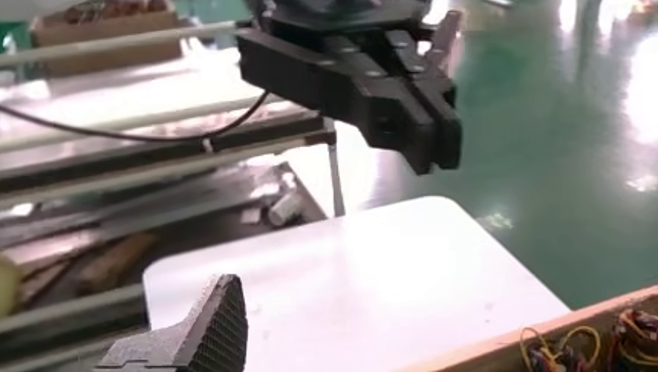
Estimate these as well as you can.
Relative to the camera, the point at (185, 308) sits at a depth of 41 inches.
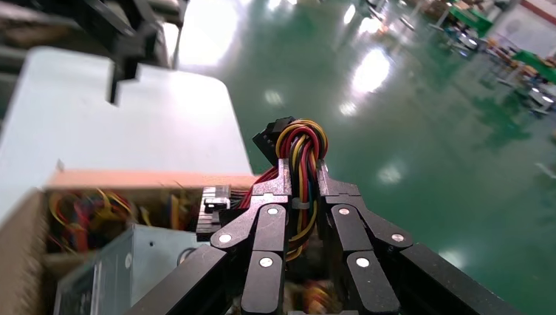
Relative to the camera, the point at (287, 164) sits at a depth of 6 inches.
